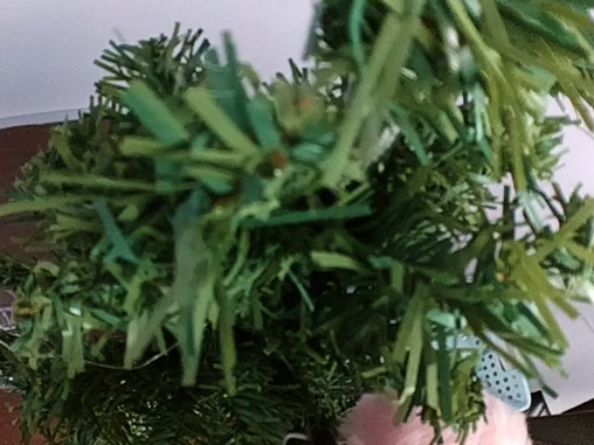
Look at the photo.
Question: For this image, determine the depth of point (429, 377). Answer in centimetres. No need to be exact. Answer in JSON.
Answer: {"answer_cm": 7}

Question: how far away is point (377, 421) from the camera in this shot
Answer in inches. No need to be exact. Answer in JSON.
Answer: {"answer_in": 4}

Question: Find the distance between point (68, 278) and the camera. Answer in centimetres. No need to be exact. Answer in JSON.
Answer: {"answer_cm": 6}

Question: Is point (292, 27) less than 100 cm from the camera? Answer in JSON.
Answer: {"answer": true}

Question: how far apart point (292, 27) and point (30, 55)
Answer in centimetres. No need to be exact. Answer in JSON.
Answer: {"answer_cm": 37}

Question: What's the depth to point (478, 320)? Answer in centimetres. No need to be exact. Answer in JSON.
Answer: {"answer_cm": 6}

